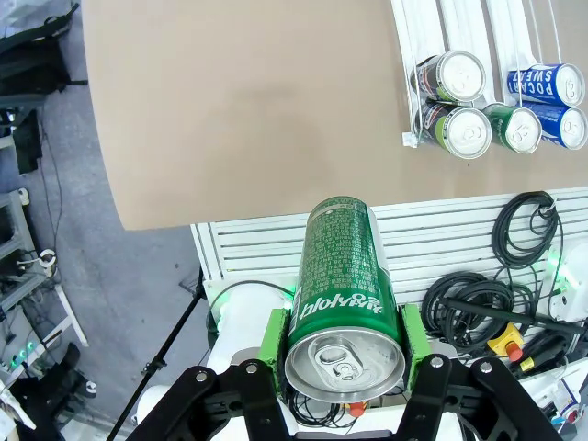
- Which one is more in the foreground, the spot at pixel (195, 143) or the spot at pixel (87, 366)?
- the spot at pixel (195, 143)
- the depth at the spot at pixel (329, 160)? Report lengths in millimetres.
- 479 millimeters
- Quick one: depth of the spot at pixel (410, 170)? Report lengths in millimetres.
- 469 millimeters
